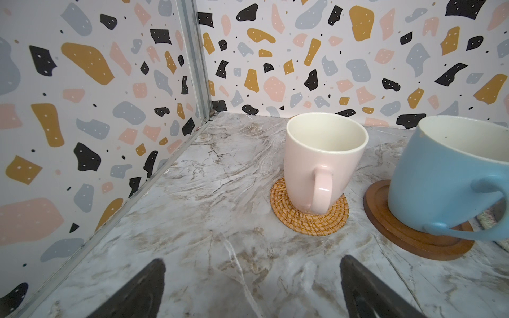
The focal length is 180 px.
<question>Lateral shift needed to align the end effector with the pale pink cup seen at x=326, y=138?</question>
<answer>0.098m right</answer>
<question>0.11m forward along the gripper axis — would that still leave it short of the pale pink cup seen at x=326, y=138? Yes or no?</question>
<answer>Yes</answer>
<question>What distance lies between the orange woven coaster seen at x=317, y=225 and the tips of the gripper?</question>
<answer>0.155m</answer>
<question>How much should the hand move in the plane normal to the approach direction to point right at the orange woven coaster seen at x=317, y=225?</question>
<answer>0.085m right / 0.074m down</answer>
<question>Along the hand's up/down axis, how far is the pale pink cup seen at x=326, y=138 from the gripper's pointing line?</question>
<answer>0.017m up</answer>
